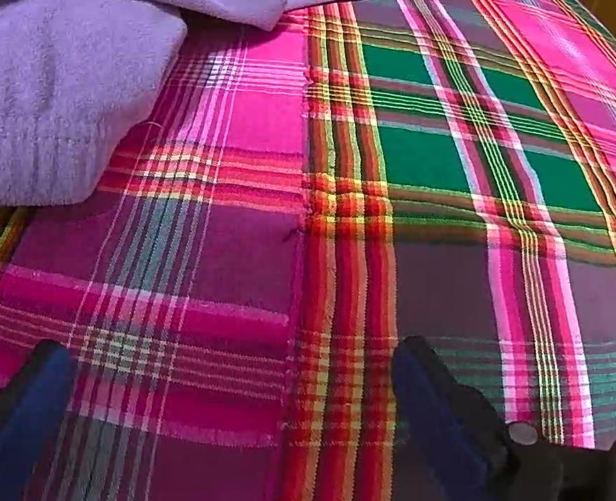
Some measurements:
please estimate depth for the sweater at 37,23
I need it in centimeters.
Around 12.4cm.

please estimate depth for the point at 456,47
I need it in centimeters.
Around 24.6cm.

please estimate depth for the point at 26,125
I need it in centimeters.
Around 11.8cm.

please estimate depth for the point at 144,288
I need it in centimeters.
Around 13.2cm.

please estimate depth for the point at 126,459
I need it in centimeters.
Around 10.1cm.

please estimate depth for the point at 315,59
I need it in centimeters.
Around 21.3cm.

